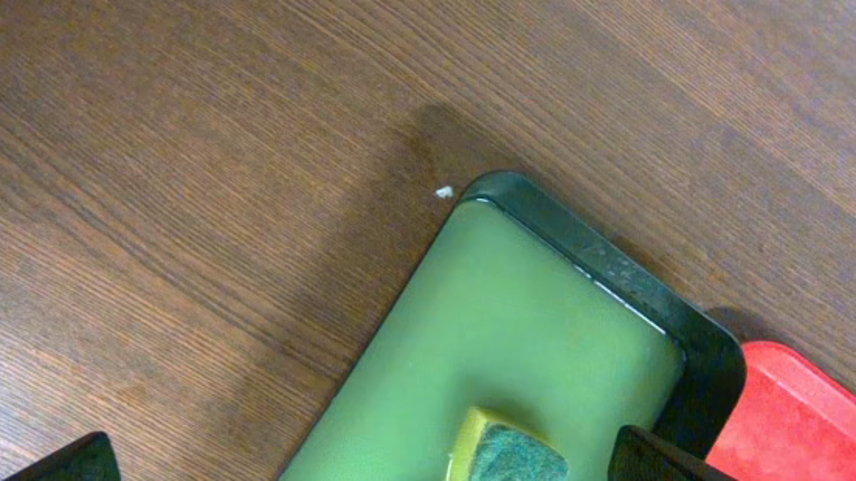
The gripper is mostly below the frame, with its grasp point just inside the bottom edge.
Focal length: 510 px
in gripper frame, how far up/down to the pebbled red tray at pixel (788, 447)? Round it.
Shift 0.16m down.
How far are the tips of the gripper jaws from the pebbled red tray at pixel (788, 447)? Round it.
0.35m away.
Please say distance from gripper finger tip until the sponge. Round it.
approx 0.19m
